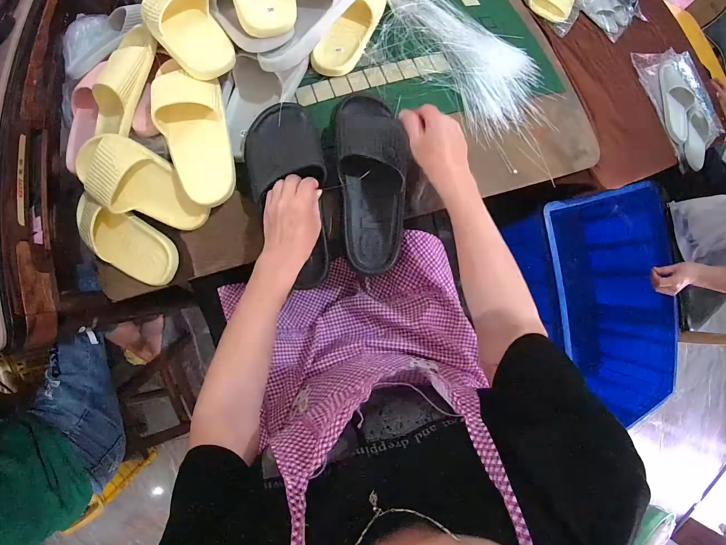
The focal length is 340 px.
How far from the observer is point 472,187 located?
15.37 inches

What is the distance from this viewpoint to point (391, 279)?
535 mm

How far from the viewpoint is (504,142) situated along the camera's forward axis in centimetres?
51.1

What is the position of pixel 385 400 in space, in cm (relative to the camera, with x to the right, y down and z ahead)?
(2.2, 12.6, 31.9)

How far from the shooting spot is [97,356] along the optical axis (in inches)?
20.96

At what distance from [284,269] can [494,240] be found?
25.5cm

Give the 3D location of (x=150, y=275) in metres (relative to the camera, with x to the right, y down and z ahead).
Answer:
(-0.335, 0.010, 0.465)

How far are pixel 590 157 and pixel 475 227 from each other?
0.377 meters

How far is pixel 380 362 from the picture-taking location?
1.479ft

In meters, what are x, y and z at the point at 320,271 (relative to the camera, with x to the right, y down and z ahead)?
(-0.062, -0.001, 0.494)

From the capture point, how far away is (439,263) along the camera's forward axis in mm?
535

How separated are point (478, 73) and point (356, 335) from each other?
485mm

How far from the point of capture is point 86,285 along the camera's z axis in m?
0.460

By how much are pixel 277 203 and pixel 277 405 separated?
0.926 feet

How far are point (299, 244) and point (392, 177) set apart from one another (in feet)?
0.560

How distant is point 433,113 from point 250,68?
1.073ft

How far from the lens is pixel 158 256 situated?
46.8cm

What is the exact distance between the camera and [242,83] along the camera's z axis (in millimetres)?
478
